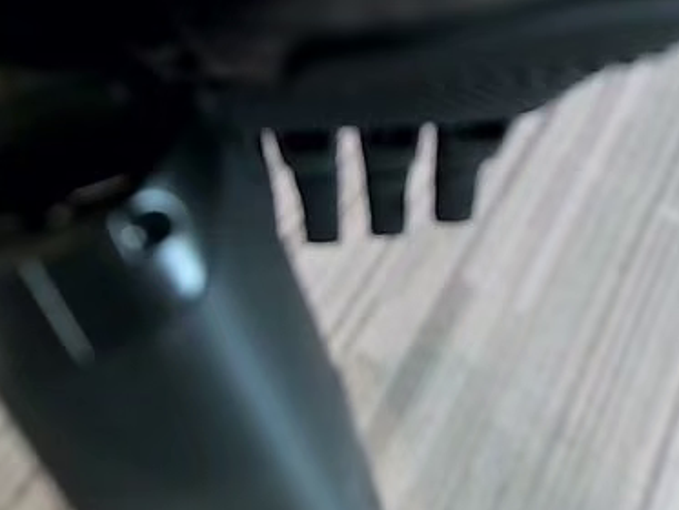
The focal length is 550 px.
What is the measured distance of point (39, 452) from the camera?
66 millimetres

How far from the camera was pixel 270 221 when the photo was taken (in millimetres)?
73

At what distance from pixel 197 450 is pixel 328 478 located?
24 millimetres

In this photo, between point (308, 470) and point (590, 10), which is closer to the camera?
point (590, 10)

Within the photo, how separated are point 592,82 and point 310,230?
59.2 centimetres

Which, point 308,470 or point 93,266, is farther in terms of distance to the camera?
point 308,470

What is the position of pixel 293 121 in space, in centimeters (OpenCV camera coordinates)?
(-0.6, -1.7, 6.9)

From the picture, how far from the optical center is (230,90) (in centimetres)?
6.1

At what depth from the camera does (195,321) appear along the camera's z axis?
60 mm

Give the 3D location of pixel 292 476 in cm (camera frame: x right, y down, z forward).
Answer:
(-0.6, 3.0, 7.7)

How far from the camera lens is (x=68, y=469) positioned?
0.066 m

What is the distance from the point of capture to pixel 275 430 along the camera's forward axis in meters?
0.072

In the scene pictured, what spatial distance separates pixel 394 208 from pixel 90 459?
0.234 ft

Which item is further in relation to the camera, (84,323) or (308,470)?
(308,470)

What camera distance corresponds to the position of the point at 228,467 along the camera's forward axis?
7.0cm

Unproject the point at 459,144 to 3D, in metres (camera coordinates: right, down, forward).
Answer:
(0.022, -0.020, 0.098)

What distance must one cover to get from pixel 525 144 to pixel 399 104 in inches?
21.64

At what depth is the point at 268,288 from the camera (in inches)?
2.74

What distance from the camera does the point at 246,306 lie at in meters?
0.065

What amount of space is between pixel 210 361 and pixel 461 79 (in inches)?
1.68
